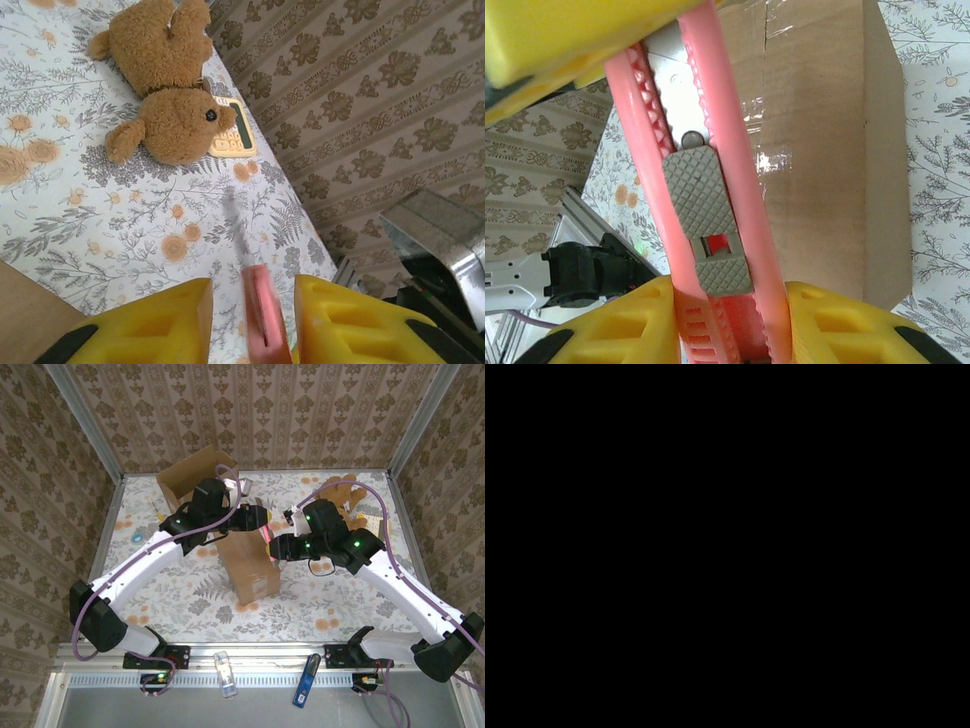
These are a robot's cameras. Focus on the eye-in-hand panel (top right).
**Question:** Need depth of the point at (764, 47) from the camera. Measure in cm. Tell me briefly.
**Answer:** The point at (764, 47) sits 21.5 cm from the camera.

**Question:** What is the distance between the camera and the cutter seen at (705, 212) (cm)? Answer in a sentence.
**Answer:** Relative to the camera, the cutter seen at (705, 212) sits at a depth of 7.3 cm.

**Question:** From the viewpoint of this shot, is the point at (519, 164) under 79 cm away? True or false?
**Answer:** True.

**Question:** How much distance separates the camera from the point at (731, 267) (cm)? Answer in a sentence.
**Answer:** The picture puts the point at (731, 267) at a depth of 7.6 cm.

